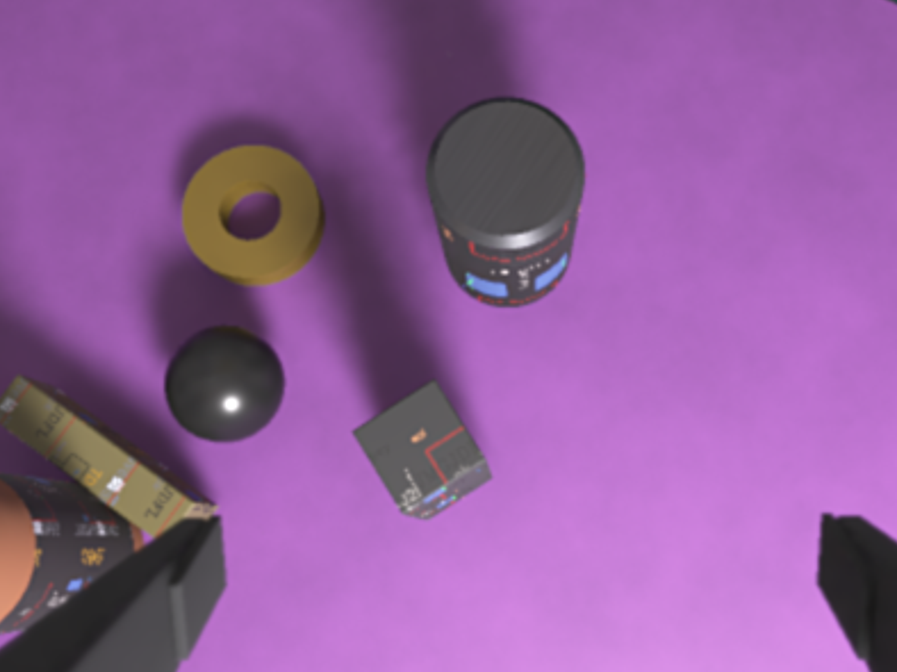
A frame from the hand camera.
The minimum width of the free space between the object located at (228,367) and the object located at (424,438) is 54 millimetres.
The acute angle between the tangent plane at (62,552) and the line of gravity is 0 degrees.
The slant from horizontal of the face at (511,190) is 0 degrees.
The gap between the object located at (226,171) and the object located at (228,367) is 28 millimetres.
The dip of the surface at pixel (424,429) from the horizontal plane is 0 degrees.
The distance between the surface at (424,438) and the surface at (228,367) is 125 millimetres.
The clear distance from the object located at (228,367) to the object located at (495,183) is 94 millimetres.
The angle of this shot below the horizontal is 79 degrees.
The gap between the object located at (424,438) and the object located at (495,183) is 58 millimetres.
